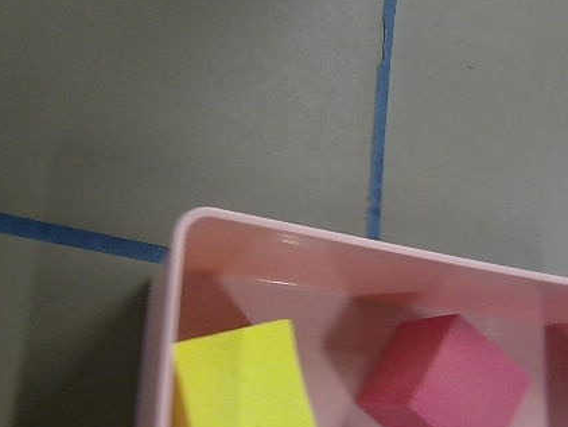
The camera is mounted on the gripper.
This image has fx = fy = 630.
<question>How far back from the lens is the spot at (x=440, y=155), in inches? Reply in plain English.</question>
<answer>Seen from the camera, the spot at (x=440, y=155) lies at a depth of 17.5 in.</answer>
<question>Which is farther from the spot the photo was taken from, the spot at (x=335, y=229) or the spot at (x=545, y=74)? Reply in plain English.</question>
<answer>In this photo, of the spot at (x=335, y=229) and the spot at (x=545, y=74), the more distant one is the spot at (x=545, y=74).</answer>
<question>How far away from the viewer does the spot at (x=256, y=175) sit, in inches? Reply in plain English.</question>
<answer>The spot at (x=256, y=175) sits 15.2 in from the camera.</answer>
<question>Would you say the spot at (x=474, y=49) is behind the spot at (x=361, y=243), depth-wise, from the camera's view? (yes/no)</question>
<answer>Yes</answer>
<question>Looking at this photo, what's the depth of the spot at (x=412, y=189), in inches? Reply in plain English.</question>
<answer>The distance from the camera to the spot at (x=412, y=189) is 16.8 in.</answer>
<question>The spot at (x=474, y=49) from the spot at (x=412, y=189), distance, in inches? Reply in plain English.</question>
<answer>A straight line from the spot at (x=474, y=49) to the spot at (x=412, y=189) would be 5.2 in long.</answer>
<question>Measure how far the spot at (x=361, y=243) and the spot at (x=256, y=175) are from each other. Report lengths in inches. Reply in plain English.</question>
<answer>Measured point to point, the spot at (x=361, y=243) and the spot at (x=256, y=175) are 4.7 in apart.</answer>
